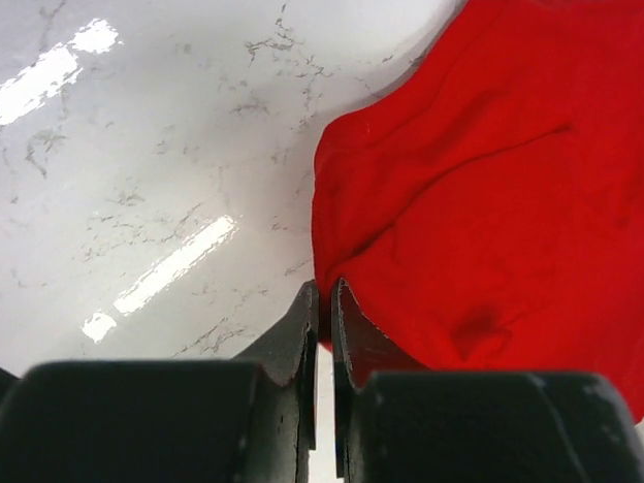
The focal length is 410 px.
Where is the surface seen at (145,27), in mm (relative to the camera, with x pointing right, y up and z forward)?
(-77, 94, 176)

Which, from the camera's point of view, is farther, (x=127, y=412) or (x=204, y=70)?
(x=204, y=70)

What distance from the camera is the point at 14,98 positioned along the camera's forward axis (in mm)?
167

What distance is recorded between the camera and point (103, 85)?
0.178 metres

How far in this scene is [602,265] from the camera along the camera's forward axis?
308 mm

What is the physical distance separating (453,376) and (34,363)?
9.47 inches

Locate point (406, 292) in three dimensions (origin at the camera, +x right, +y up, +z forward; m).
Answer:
(0.054, -0.033, 0.258)

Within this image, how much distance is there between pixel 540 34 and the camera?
247 mm

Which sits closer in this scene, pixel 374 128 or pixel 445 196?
pixel 374 128

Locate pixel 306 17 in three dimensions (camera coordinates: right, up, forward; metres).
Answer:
(-0.008, 0.113, 0.201)

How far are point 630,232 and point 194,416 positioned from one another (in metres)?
0.372

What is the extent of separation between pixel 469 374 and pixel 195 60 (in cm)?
19.6

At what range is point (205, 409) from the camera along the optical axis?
1.27 inches

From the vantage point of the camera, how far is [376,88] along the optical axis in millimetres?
230

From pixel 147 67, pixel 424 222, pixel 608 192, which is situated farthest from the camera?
pixel 608 192

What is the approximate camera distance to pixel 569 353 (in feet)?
1.029

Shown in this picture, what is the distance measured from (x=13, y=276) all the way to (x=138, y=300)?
5.6 centimetres

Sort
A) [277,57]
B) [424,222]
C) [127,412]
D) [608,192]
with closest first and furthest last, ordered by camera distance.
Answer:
[127,412] < [277,57] < [424,222] < [608,192]

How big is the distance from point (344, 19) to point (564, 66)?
155 mm

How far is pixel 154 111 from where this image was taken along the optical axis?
189mm

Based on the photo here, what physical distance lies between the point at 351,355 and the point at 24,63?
179 millimetres

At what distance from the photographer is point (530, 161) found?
0.270m

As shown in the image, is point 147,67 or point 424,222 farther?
point 424,222
